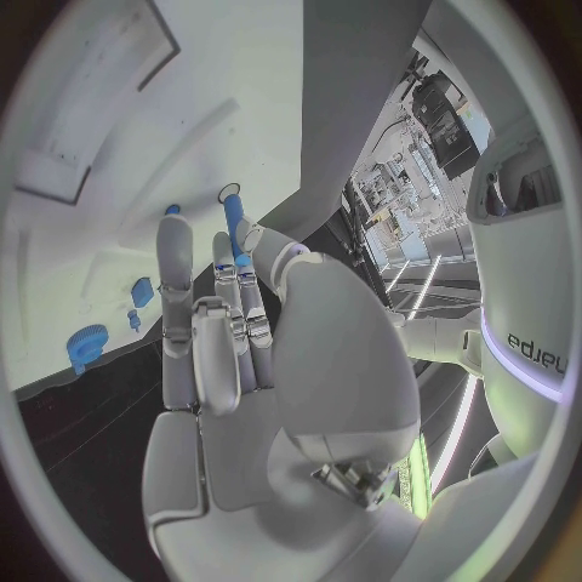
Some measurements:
does pixel 303,127 exceed 0.07 metres in distance from the camera
True or false?
True.

does pixel 284,178 exceed 0.12 metres in distance from the camera
True or false?
True.

does pixel 197,244 exceed 0.083 metres in distance from the camera
True or false?
True.

does pixel 279,175 exceed 0.2 metres in distance from the camera
True or false?
False.

does pixel 194,205 exceed 0.27 metres in distance from the camera
True or false?
False.

